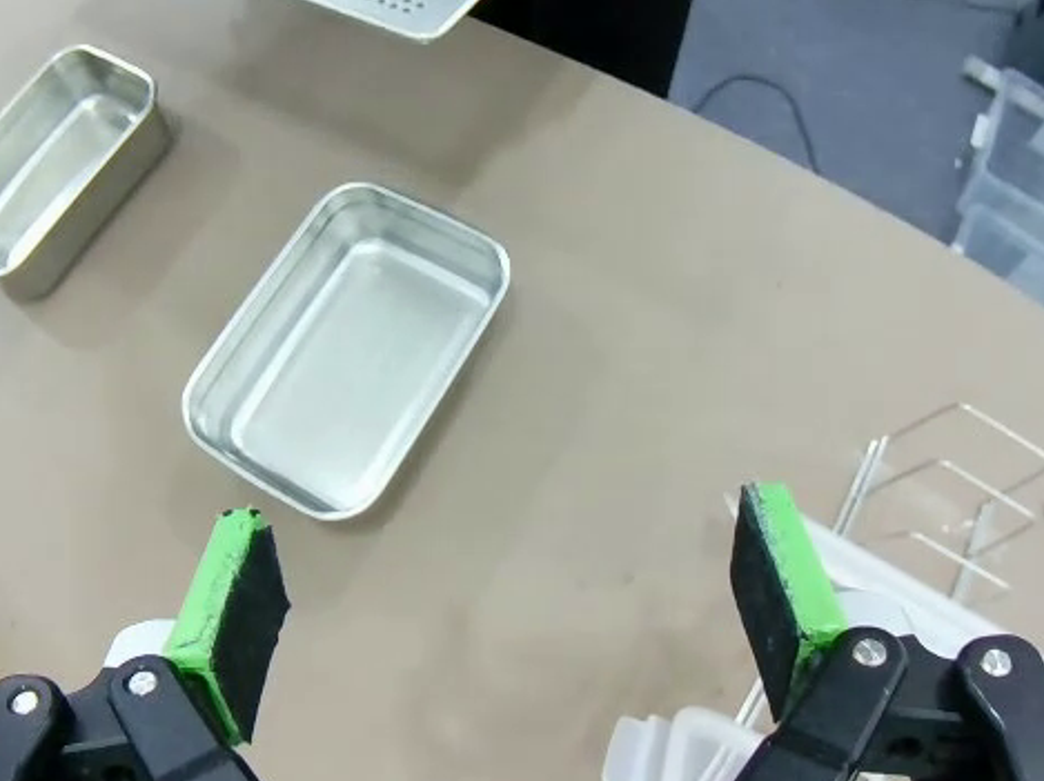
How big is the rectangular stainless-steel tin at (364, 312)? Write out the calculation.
Actual size ≈ 19.3 cm
Edge pixels: (256, 482), (430, 210)
Size in pixels = √((430 − 256)² + (482 − 210)²) = 323 px
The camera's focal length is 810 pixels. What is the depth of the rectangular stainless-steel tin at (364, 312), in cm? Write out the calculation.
Depth = focal length × actual size ÷ size in pixels = 810 × 19.3 ÷ 323 = 48.4 cm
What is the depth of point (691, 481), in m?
0.46
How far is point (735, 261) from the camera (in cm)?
51.0
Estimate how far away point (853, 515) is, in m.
0.44
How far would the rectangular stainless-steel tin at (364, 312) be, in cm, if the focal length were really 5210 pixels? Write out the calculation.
Depth = focal length × actual size ÷ size in pixels = 5210 × 19.3 ÷ 323 = 311.3 cm
